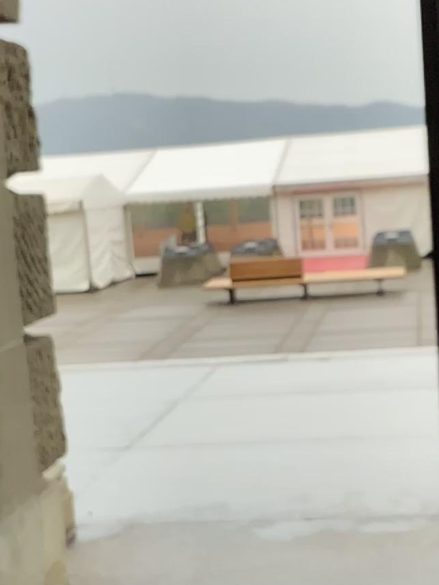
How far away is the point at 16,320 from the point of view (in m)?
3.63

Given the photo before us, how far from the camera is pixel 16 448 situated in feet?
11.9

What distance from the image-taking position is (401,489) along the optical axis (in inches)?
188

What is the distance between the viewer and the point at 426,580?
3.69 meters

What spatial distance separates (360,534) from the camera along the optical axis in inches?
166

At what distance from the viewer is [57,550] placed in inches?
159

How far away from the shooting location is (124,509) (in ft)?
16.0
